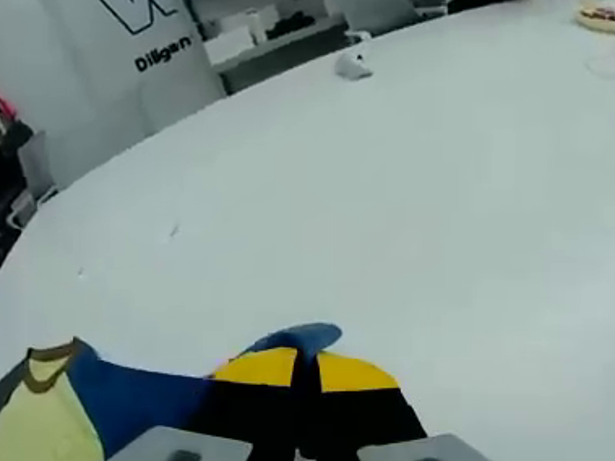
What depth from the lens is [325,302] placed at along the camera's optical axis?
0.287m

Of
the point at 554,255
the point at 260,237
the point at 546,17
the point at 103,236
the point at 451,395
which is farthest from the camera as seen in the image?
the point at 546,17

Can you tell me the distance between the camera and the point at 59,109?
192.5 cm

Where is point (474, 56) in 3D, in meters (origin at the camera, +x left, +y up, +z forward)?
(-0.338, 0.339, 0.560)

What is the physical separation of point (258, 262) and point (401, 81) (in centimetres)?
43.8

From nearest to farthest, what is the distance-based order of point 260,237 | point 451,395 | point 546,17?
1. point 451,395
2. point 260,237
3. point 546,17

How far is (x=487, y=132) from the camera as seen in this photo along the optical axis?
371 mm

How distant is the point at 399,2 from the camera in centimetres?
169.2

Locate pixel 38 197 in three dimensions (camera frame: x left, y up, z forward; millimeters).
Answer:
(1853, 174, 1819)

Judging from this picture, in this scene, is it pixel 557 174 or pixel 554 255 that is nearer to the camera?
pixel 554 255

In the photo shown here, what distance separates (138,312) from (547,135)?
0.526 m

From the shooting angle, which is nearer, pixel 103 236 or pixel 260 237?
pixel 260 237

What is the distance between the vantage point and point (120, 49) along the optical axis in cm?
201.4

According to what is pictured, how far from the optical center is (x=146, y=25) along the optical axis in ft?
6.505

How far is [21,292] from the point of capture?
0.520 metres

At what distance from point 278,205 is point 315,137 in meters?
0.161

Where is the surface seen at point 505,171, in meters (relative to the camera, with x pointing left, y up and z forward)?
(-0.208, 0.057, 0.313)

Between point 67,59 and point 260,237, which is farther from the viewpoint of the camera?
point 67,59

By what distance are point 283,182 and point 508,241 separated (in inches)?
11.59

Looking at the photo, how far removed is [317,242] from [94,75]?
2.619m

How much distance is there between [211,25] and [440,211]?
212.0cm

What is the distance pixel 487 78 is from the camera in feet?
1.548

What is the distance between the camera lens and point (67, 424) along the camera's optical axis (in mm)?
251
